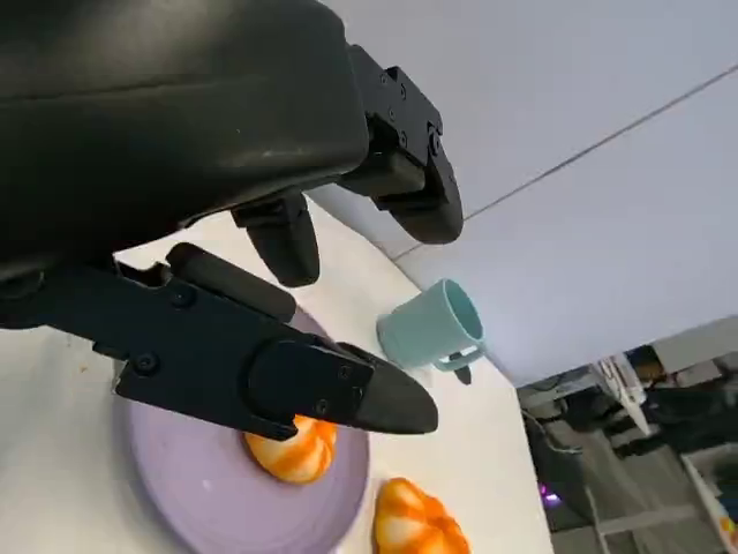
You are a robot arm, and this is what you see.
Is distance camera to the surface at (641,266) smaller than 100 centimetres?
Yes
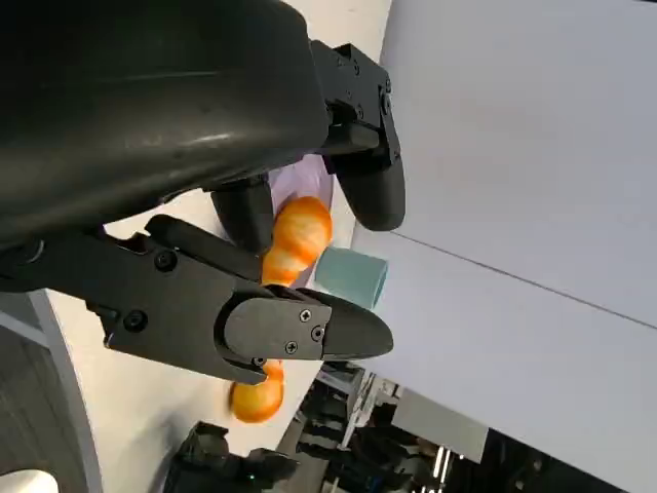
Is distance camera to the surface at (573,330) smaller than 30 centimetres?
No
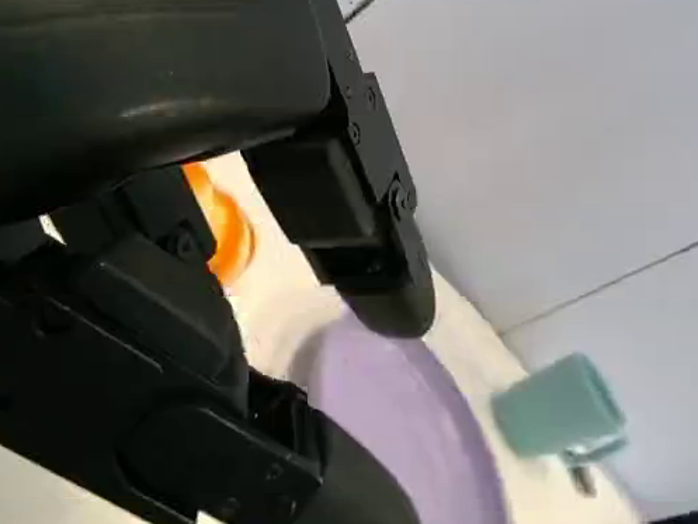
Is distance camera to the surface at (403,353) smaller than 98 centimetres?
Yes
